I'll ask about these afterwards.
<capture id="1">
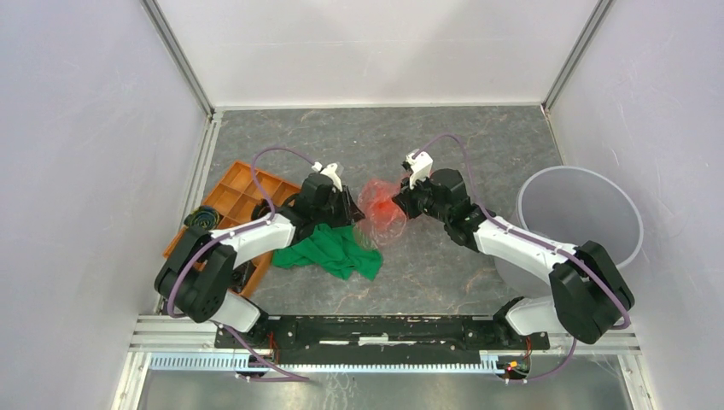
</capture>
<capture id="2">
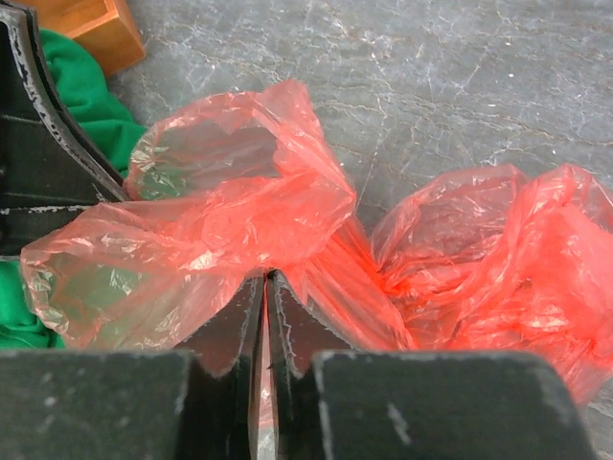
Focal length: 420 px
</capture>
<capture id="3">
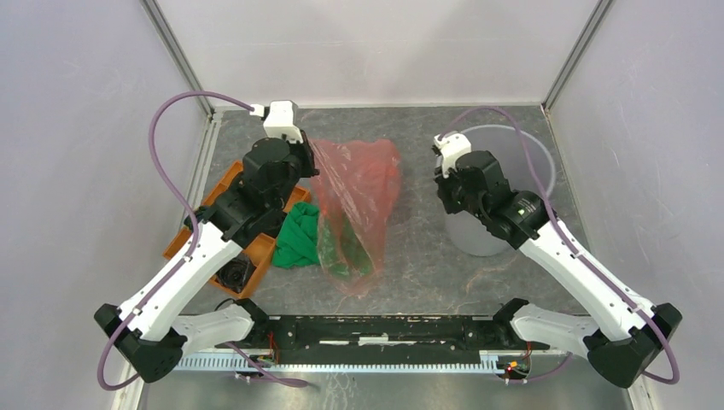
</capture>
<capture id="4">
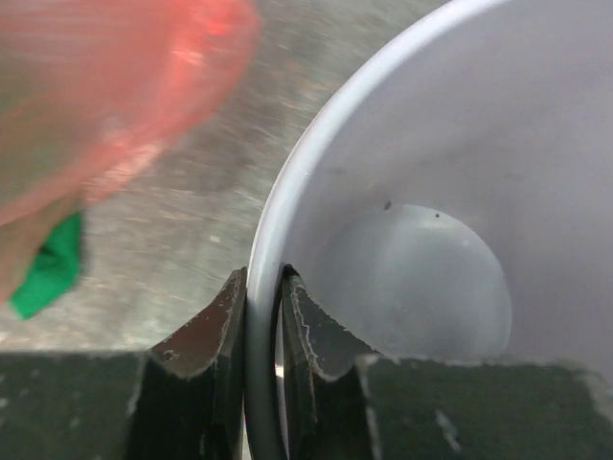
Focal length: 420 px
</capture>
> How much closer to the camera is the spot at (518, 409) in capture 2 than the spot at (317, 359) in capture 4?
3.9 centimetres
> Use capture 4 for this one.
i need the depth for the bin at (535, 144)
20.0 centimetres
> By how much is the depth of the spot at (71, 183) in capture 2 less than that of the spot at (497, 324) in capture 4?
7.0 centimetres
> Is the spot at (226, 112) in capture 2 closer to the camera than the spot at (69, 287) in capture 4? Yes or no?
Yes
